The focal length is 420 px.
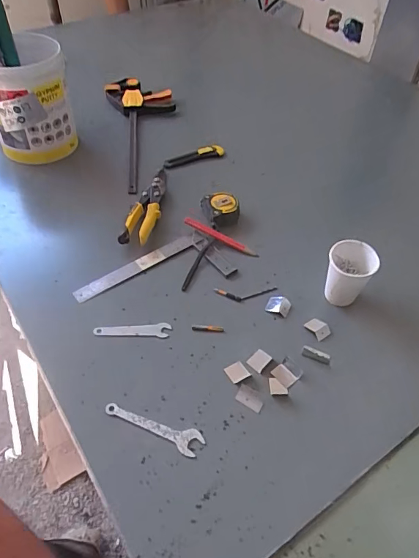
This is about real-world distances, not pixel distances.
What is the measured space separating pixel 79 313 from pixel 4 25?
56.0cm

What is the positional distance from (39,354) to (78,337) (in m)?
0.058

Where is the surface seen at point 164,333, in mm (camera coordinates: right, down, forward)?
(-69, 84, 651)

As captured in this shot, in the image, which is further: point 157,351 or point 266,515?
point 157,351

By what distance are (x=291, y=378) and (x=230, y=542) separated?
0.223 meters

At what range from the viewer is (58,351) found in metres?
0.626

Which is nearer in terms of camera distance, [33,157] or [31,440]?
[33,157]

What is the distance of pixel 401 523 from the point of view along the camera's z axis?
19.23 inches

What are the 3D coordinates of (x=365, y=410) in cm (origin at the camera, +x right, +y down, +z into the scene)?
(21.1, 17.8, 57.3)

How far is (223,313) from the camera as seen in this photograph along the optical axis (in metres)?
0.675

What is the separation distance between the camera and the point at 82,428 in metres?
0.549

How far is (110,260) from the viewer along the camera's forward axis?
2.460 ft

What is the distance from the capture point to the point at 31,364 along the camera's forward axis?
1.616 meters

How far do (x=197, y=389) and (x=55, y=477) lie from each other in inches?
38.71

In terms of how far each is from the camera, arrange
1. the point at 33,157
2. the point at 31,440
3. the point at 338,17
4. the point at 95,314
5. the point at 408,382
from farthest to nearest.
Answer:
the point at 338,17
the point at 31,440
the point at 33,157
the point at 95,314
the point at 408,382

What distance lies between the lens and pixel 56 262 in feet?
2.463

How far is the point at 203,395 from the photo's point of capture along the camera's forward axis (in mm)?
579

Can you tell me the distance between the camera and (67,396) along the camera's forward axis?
0.574 metres

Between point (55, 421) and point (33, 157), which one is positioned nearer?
point (33, 157)

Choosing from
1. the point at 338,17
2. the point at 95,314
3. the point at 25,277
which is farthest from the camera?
the point at 338,17

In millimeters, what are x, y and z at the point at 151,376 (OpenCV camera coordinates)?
(-82, 139, 600)

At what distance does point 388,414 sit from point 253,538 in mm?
240

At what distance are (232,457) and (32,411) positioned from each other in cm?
120.2
